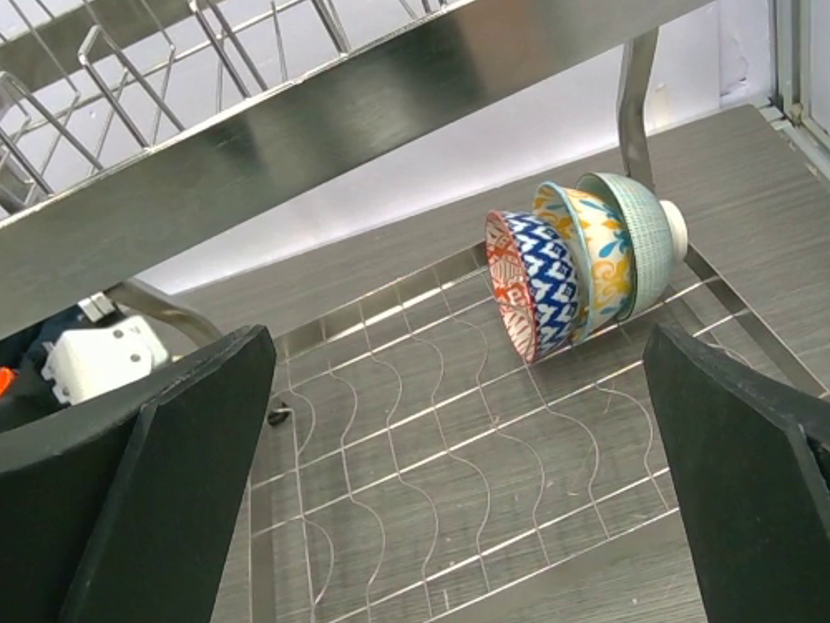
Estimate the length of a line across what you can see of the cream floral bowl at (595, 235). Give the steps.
True size ≈ 9.3 cm
Edges: (572, 190), (609, 320)
Size in the image = √((609 - 572)² + (320 - 190)²) = 135 px
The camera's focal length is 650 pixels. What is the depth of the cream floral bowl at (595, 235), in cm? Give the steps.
Distance = focal length · true size / size in the image = 650 · 9.3 / 135 = 44.8 cm
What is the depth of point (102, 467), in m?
0.08
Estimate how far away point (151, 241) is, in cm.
19.2
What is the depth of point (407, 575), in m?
0.45
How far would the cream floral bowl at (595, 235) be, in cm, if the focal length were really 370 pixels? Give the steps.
Distance = focal length · true size / size in the image = 370 · 9.3 / 135 = 25.5 cm
